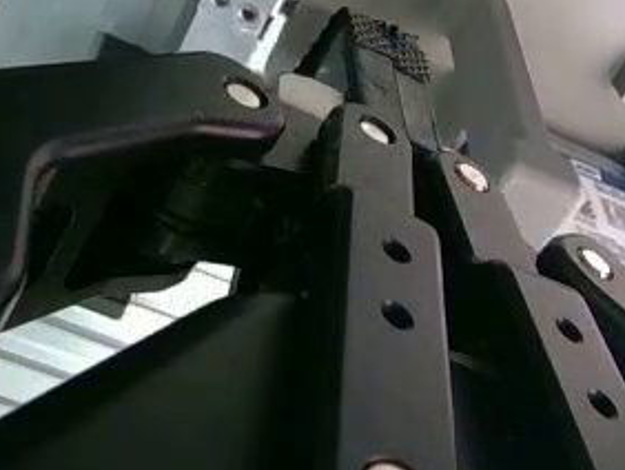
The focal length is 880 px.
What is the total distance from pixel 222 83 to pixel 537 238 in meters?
0.175

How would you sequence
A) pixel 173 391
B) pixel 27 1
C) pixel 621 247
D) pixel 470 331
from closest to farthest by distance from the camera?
pixel 173 391
pixel 470 331
pixel 27 1
pixel 621 247

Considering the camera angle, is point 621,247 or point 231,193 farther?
point 621,247

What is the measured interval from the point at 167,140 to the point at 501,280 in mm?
41

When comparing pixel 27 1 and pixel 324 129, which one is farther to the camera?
pixel 27 1

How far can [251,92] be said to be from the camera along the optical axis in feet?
0.384

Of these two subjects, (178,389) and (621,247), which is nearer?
(178,389)

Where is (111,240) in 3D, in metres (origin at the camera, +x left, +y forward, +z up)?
(0.024, 0.104, 0.000)

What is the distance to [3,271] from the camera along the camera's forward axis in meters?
0.072

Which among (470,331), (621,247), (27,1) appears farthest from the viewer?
(621,247)

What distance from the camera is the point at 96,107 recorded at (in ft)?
0.310

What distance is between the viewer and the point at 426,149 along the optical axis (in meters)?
0.130

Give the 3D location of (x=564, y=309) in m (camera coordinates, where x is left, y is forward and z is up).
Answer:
(-0.028, 0.099, -0.008)

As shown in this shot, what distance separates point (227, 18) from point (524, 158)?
10.4cm

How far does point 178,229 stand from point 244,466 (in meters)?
0.044

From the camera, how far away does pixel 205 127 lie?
0.102 meters

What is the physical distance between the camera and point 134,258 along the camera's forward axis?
0.107 meters

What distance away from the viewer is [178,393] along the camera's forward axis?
75 millimetres

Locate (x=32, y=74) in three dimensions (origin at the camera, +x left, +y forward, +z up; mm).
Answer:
(30, 93, 17)

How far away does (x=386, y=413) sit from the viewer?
73mm

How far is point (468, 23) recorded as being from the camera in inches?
13.98

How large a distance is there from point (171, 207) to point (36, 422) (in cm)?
4.4
